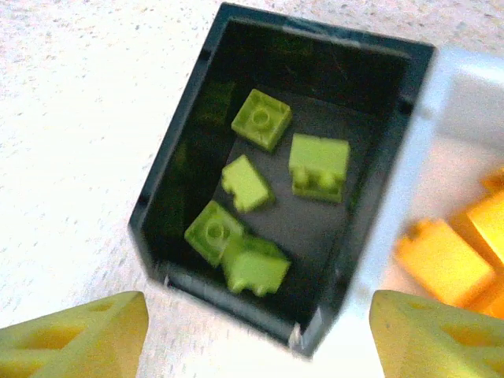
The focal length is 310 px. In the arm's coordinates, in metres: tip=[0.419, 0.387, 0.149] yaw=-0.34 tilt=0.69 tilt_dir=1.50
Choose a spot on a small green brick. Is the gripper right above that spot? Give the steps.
Small green brick: at (263, 118)
Where the gripper would land: (296, 276)
Gap right in the picture ≈ -0.017 m
Gap up in the picture ≈ 0.112 m
Picture right, in the arm's axes = (cos(yaw), sin(yaw)) = (cos(-0.34), sin(-0.34)) = (0.943, -0.333)
Picture up, in the arm's axes = (-sin(yaw), cos(yaw)) = (0.333, 0.943)
Move = gap right × picture right + gap up × picture up = -0.017 × (0.943, -0.333) + 0.112 × (0.333, 0.943) = (0.021, 0.111) m
Target = tip + move = (0.419, 0.387) + (0.021, 0.111) = (0.440, 0.498) m
Distance to move = √(0.021² + 0.111²) = 0.113 m
Lined up (within 0.02 m)? 0.113 ≥ 0.02, so no
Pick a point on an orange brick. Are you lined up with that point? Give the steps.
Orange brick: at (449, 268)
Where the gripper would land: (296, 276)
Gap right in the picture ≈ 0.090 m
Gap up in the picture ≈ 0.006 m
Picture right, in the arm's axes = (cos(yaw), sin(yaw)) = (cos(-0.34), sin(-0.34)) = (0.943, -0.333)
Picture up, in the arm's axes = (-sin(yaw), cos(yaw)) = (0.333, 0.943)
Move = gap right × picture right + gap up × picture up = 0.090 × (0.943, -0.333) + 0.006 × (0.333, 0.943) = (0.087, -0.024) m
Target = tip + move = (0.419, 0.387) + (0.087, -0.024) = (0.506, 0.363) m
Distance to move = √(0.087² + (-0.024)²) = 0.090 m
Lined up (within 0.02 m)? 0.090 ≥ 0.02, so no
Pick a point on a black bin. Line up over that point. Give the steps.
Black bin: at (349, 83)
Where the gripper would land: (296, 276)
Gap right in the picture ≈ 0.041 m
Gap up in the picture ≈ 0.118 m
Picture right, in the arm's axes = (cos(yaw), sin(yaw)) = (cos(-0.34), sin(-0.34)) = (0.943, -0.333)
Picture up, in the arm's axes = (-sin(yaw), cos(yaw)) = (0.333, 0.943)
Move = gap right × picture right + gap up × picture up = 0.041 × (0.943, -0.333) + 0.118 × (0.333, 0.943) = (0.078, 0.098) m
Target = tip + move = (0.419, 0.387) + (0.078, 0.098) = (0.497, 0.485) m
Distance to move = √(0.078² + 0.098²) = 0.125 m
Lined up before the move (within 0.02 m)? 0.125 ≥ 0.02, so no
